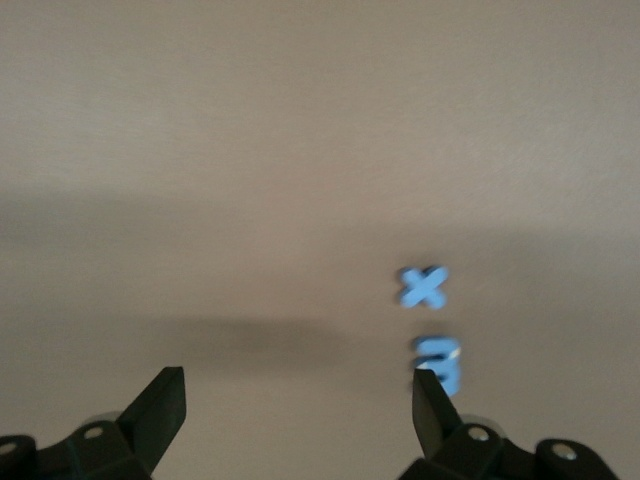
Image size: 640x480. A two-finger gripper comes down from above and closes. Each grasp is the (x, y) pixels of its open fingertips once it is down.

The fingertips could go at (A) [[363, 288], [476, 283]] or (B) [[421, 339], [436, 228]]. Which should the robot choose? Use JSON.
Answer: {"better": "A", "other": "blocked"}

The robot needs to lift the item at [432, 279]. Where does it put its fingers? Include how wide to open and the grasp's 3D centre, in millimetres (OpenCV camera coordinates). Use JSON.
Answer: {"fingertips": [[381, 285], [459, 285]], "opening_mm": 46, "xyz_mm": [57, 24, 227]}

